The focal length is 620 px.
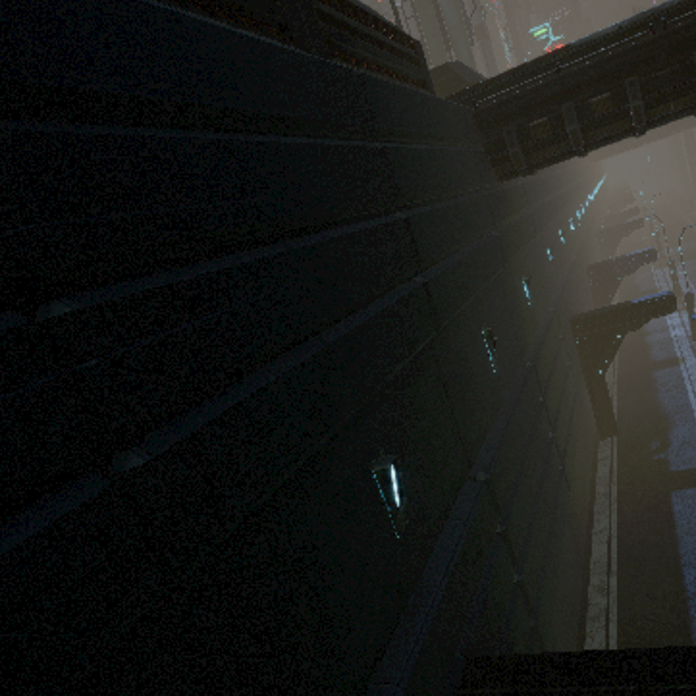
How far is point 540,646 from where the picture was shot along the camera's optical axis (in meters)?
9.77

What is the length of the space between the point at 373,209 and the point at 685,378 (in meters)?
23.2

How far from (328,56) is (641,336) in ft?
101

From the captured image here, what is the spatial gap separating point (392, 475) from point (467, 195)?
7827 mm

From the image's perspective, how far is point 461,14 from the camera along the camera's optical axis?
33.3 metres

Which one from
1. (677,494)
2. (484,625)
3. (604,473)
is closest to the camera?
(484,625)

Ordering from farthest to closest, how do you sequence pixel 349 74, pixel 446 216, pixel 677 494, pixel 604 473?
1. pixel 604 473
2. pixel 677 494
3. pixel 446 216
4. pixel 349 74

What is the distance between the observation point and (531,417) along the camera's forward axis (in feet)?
42.4

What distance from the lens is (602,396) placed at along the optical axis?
2257cm

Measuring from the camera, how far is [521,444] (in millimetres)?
11632

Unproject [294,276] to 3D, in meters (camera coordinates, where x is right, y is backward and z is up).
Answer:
(-0.44, -5.67, 0.60)

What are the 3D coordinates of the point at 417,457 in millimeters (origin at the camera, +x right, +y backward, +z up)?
(914, -7607, -1411)

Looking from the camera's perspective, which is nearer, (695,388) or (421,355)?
(421,355)

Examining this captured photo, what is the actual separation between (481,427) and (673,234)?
68060 millimetres

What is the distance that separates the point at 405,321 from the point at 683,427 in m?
18.2

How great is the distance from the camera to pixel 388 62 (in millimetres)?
11286

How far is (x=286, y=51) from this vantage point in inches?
264

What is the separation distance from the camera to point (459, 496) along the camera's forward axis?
29.1 ft

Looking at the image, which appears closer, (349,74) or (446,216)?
(349,74)

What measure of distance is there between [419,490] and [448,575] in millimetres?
1070

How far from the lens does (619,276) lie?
1274 inches

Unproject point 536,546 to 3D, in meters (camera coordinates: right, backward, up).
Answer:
(3.57, -10.89, -3.73)
